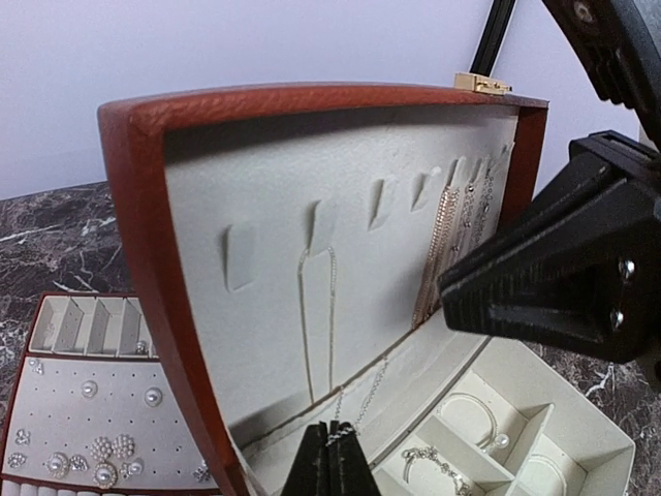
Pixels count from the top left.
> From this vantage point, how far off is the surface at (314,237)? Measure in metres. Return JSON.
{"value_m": 0.095}
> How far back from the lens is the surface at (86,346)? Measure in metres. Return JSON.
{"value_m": 0.206}
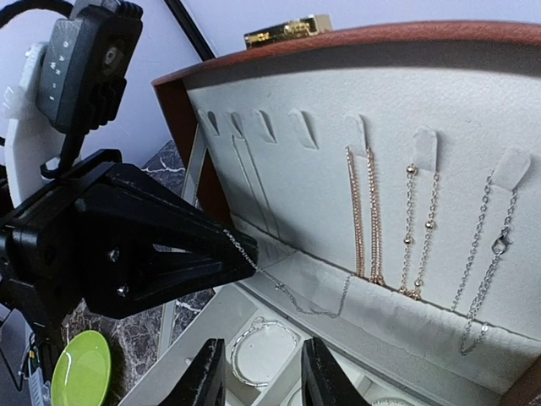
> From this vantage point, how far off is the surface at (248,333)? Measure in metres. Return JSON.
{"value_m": 0.259}
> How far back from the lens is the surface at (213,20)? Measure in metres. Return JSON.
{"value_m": 0.660}
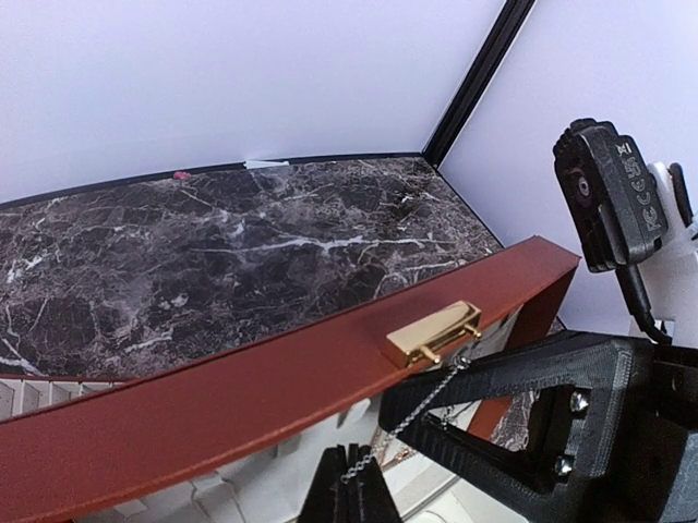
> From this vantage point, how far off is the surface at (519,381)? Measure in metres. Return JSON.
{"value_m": 0.100}
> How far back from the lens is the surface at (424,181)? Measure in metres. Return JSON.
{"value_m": 0.578}
